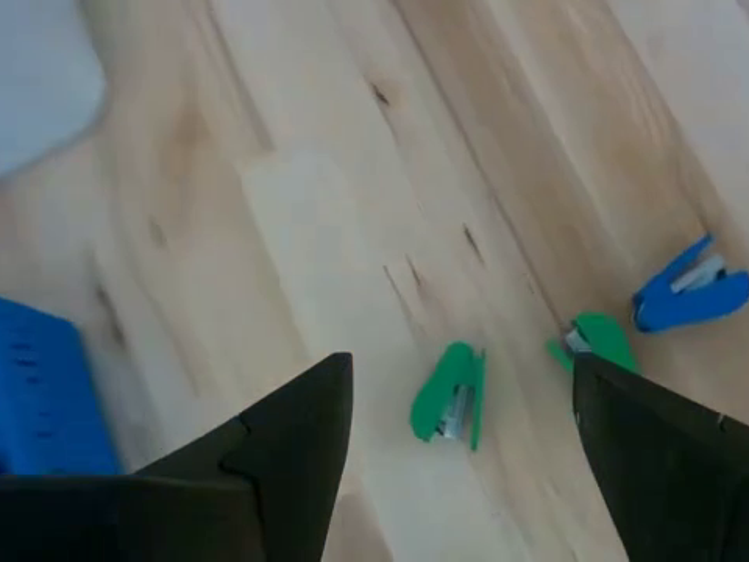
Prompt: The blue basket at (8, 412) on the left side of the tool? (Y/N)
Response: Y

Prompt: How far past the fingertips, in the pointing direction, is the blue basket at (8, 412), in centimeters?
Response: about 4.8 cm

